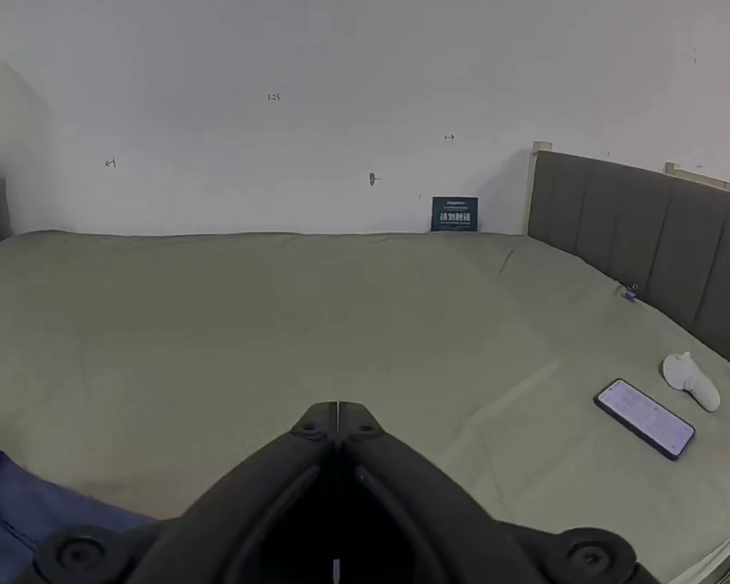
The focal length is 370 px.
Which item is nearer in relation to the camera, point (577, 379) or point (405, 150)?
point (577, 379)

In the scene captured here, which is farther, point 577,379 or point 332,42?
point 332,42

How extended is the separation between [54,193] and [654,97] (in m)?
2.626

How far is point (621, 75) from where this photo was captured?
112.6 cm

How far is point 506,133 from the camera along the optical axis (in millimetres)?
1201

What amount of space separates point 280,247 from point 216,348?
1.813 ft

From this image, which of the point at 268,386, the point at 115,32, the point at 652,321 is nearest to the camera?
the point at 268,386

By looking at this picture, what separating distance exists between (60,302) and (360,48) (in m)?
1.148

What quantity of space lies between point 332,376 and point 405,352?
130 millimetres

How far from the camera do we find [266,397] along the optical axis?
19.00 inches

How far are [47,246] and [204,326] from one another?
0.900 metres

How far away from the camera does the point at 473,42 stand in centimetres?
105.5

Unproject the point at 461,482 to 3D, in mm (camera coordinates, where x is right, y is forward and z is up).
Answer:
(108, 374, -214)

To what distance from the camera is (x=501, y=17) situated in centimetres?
101.7

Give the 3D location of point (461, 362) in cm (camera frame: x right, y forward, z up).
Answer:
(15.2, 57.4, -11.3)

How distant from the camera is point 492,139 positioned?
120.6 centimetres

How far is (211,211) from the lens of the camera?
47.83 inches

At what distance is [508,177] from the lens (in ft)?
4.167

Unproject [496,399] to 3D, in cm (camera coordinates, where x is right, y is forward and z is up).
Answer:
(18.6, 49.6, -15.5)

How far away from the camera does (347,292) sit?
0.807 metres

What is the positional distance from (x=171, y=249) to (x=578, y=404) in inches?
43.26

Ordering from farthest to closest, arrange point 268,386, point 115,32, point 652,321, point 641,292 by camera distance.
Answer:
point 115,32 → point 641,292 → point 652,321 → point 268,386

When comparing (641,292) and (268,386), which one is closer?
(268,386)
